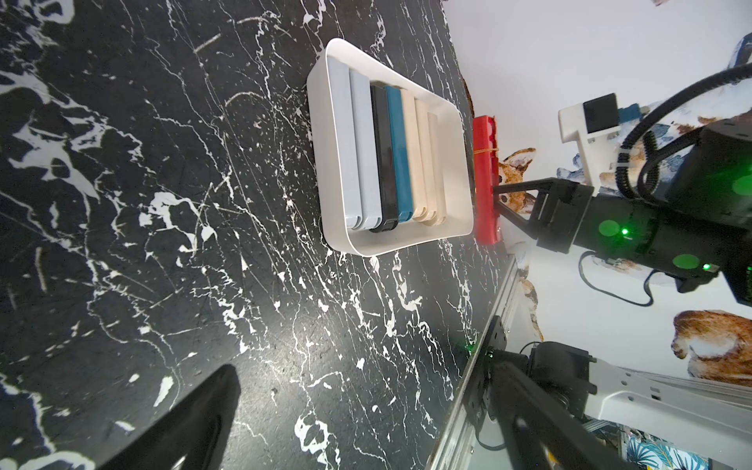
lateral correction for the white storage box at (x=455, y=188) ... right
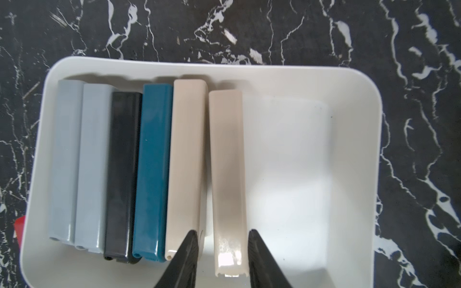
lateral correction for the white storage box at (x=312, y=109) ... right
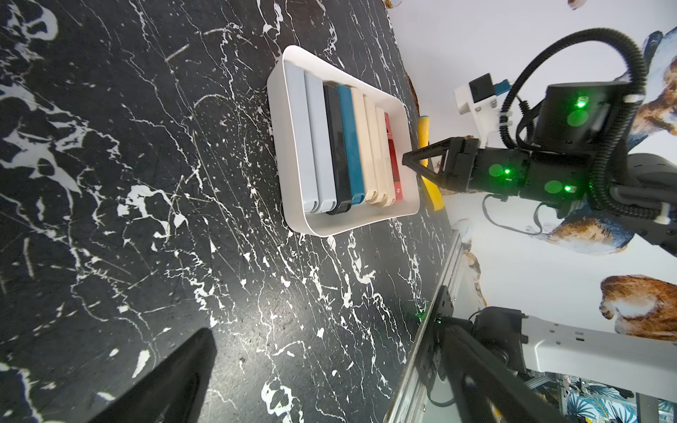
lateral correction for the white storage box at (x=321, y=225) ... left
